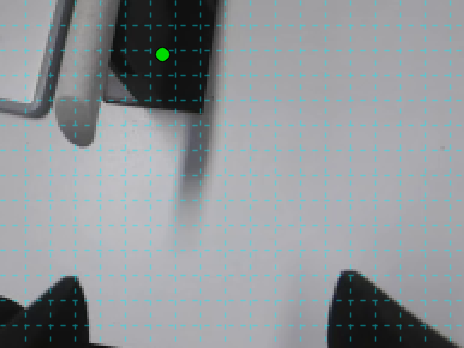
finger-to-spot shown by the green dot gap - 26 cm.
